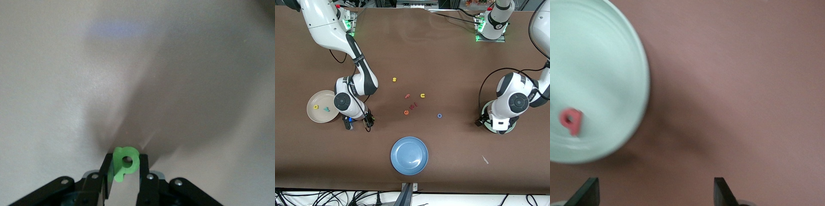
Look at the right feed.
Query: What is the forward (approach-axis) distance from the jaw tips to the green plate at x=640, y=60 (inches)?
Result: 2
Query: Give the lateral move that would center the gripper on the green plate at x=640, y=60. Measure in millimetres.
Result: left by 21
